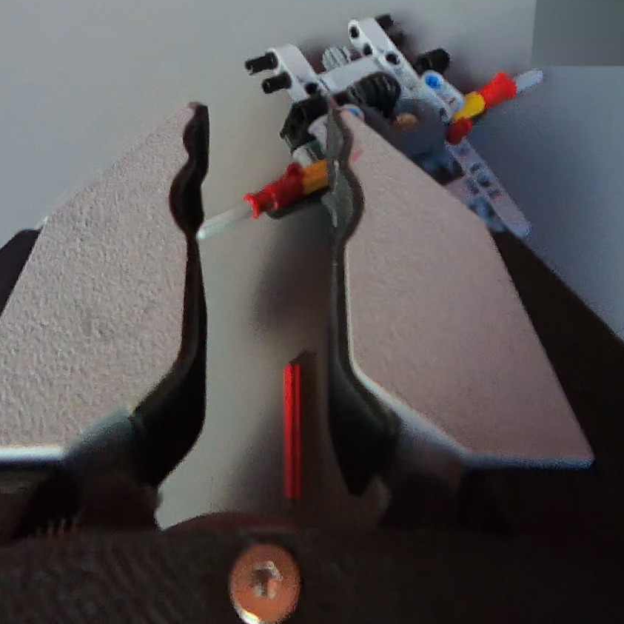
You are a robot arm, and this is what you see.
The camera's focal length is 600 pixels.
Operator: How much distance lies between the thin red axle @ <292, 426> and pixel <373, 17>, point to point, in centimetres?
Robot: My estimate is 14.4 centimetres.
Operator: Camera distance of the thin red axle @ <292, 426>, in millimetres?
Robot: Close to 163 millimetres.
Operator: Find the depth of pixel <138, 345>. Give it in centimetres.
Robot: Looks like 7.7 centimetres.
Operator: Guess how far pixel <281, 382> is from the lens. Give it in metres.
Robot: I'd say 0.168 metres.
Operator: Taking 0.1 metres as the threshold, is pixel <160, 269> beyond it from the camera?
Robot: No
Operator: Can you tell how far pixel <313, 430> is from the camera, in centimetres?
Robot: About 16.8 centimetres from the camera.
